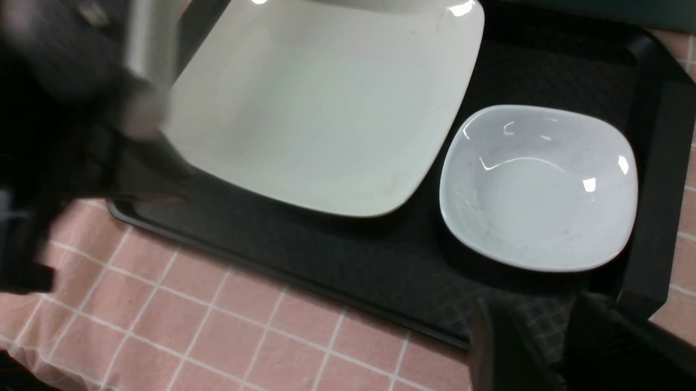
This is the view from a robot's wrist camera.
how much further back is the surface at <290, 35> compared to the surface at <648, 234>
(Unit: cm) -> 13.7 cm
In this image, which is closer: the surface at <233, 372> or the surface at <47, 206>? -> the surface at <47, 206>
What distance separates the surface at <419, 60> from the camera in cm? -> 44.3 cm
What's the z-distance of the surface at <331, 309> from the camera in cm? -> 36.4 cm
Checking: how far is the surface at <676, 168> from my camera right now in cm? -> 35.6 cm
